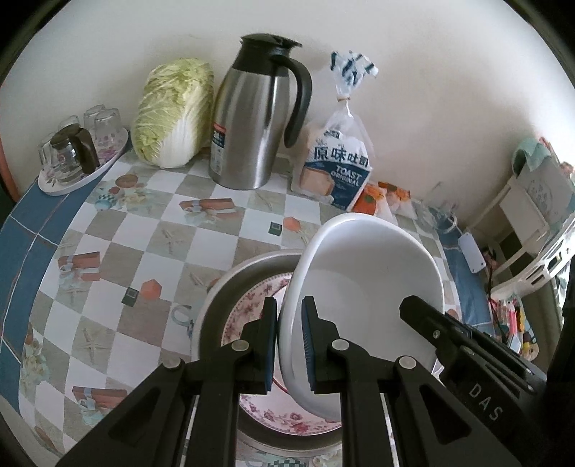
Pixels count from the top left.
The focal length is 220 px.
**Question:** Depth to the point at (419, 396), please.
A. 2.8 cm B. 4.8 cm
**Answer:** B.

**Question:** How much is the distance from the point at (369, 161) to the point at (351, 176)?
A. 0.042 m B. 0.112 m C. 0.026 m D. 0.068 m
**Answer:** A.

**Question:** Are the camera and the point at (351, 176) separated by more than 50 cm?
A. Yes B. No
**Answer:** B.

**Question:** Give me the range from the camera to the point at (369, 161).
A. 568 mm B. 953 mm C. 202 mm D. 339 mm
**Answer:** D.

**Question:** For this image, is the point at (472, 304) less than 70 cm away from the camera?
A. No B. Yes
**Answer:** B.

